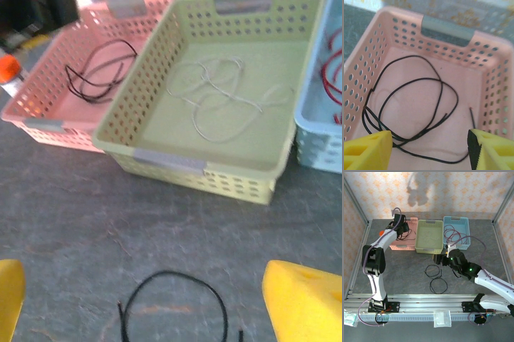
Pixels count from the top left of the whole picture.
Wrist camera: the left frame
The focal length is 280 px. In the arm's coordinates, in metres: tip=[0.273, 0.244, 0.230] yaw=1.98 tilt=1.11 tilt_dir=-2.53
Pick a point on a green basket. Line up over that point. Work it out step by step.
Green basket: at (172, 162)
Spot straight below the gripper: (230, 331)
Error right in the image ≈ -0.020 m
Error up in the image ≈ 0.138 m
Image right, in the arm's axes = (cos(yaw), sin(yaw)) = (cos(1.98), sin(1.98)) = (-0.398, 0.917)
Image up, in the arm's axes = (-sin(yaw), cos(yaw)) = (-0.917, -0.398)
Move = error right · image right + error up · image up = -0.020 · (-0.398, 0.917) + 0.138 · (-0.917, -0.398) = (-0.119, -0.073) m
Goal = tip + move = (0.273, 0.244) + (-0.119, -0.073) = (0.154, 0.171) m
Distance to move = √((-0.119)² + (-0.073)²) = 0.140 m
Lined up before moving (within 0.02 m)? 0.140 ≥ 0.02, so no
